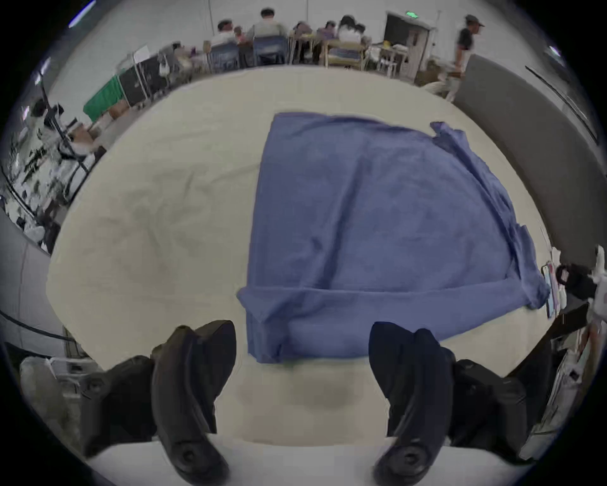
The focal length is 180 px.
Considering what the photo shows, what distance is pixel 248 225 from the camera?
9.48 inches

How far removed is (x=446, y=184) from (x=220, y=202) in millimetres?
438

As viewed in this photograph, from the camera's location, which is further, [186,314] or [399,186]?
[399,186]

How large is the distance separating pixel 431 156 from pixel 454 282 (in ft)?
1.02

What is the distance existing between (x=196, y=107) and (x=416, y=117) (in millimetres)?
786

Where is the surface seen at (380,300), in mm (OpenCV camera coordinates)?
(95, 70, 202)

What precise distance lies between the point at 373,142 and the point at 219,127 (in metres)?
0.37

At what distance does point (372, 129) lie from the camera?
36.0 centimetres

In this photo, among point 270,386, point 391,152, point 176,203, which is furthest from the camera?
point 391,152

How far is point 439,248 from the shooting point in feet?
0.75

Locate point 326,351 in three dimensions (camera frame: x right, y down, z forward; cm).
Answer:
(2.7, 12.7, 18.8)

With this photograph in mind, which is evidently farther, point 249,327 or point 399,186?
point 399,186

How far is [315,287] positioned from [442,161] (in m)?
0.44

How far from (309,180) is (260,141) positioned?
0.15 metres

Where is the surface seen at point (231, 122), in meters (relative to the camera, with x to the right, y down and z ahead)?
(-0.183, -0.307, 0.363)

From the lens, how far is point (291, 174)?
279 millimetres

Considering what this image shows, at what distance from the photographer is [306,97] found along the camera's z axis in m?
0.44

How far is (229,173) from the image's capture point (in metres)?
0.28

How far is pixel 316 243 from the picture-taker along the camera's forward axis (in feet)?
0.76

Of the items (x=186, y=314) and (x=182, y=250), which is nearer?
(x=186, y=314)

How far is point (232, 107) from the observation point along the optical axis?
0.41 metres

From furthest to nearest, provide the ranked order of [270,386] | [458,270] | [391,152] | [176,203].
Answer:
1. [391,152]
2. [176,203]
3. [458,270]
4. [270,386]

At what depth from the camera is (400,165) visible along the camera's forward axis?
30.4 centimetres
